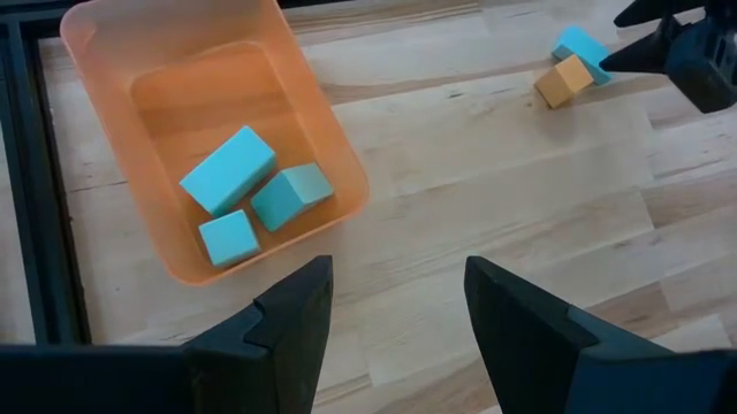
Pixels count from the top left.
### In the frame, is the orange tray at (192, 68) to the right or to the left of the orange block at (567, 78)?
left

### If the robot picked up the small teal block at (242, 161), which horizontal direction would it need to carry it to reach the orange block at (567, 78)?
right

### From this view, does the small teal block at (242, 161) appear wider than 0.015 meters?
yes

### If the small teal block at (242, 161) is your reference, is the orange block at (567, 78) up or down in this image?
up

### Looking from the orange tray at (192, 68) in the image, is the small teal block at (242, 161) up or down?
down

